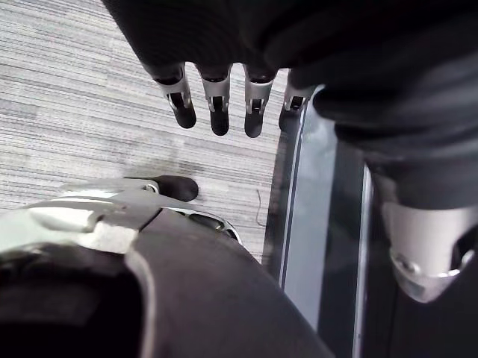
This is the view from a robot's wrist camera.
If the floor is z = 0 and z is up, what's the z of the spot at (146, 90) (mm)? ~0 millimeters.
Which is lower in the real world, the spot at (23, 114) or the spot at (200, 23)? The spot at (23, 114).
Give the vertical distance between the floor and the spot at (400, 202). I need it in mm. ~533 millimeters.
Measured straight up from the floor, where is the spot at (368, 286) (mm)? ~151 millimeters.
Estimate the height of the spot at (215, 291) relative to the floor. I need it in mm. ~508 millimeters.
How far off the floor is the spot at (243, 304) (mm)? ~511 millimeters.
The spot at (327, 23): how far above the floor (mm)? ~548 millimeters.
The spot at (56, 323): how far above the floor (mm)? ~501 millimeters.
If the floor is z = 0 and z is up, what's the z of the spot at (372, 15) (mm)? ~555 millimeters.
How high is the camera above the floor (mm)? ~594 millimeters.
